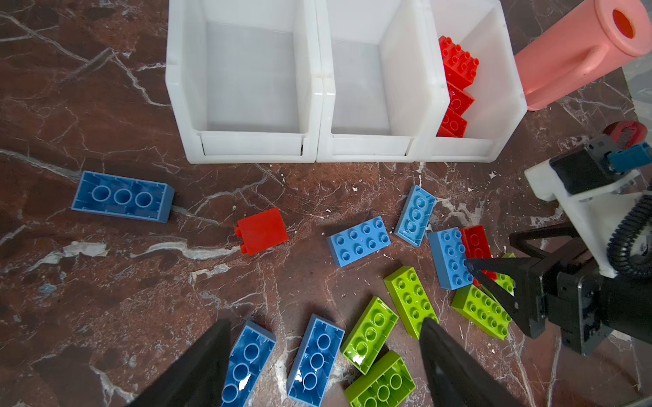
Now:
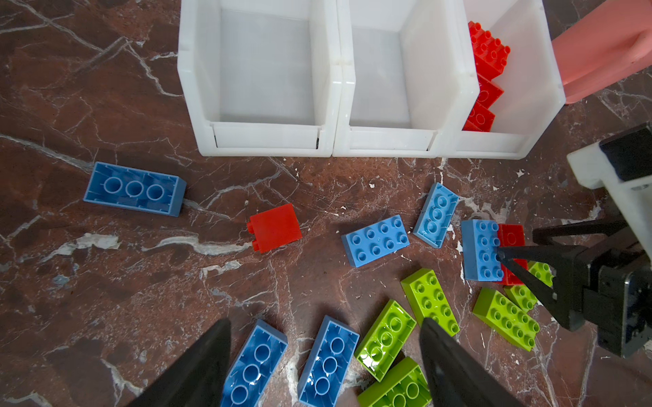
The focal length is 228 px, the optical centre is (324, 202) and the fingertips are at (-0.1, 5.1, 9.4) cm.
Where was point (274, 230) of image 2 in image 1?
[262, 233]
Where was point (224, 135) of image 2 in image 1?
[211, 143]
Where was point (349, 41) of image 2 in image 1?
[329, 55]
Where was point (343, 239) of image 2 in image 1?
[328, 241]
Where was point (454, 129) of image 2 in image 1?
[429, 135]
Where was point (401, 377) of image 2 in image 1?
[385, 369]
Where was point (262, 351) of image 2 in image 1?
[251, 350]
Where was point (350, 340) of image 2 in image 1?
[336, 336]
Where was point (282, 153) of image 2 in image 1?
[268, 159]
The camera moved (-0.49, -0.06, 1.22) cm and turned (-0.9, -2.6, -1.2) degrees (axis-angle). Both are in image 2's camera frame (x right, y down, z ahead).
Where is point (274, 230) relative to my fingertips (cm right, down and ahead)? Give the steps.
Same point in image 1: (262, 233)
Lens distortion: small
With the camera's turn undone = (262, 233) rotated by (0.9, 2.6, 1.2) degrees = (273, 228)
Shift in y = 228 - 230 = -2 px, too small to triangulate
Estimated depth: about 20.1 cm
Right of the camera: about -4.4 cm
Down from the camera: about 2.3 cm
Offset = (right, down, depth) - fingertips = (-4.4, 2.3, 20.1) - (-0.1, 5.1, 9.4) = (-4.3, -2.8, 10.7) cm
Between the fingers? no
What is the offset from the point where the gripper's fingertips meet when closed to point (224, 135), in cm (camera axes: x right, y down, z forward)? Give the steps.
Same point in image 1: (211, 143)
Lens distortion: small
With the camera's turn undone = (211, 143) rotated by (0.9, 2.6, 1.2) degrees = (224, 138)
Shift in y = 138 - 135 = 3 px, too small to triangulate
Estimated depth: about 19.6 cm
Right of the camera: about -8.6 cm
Down from the camera: about -5.4 cm
Offset = (right, down, depth) - fingertips = (-8.6, -5.4, 19.6) - (-0.1, 5.1, 9.4) = (-8.5, -10.5, 10.2) cm
Between the fingers? no
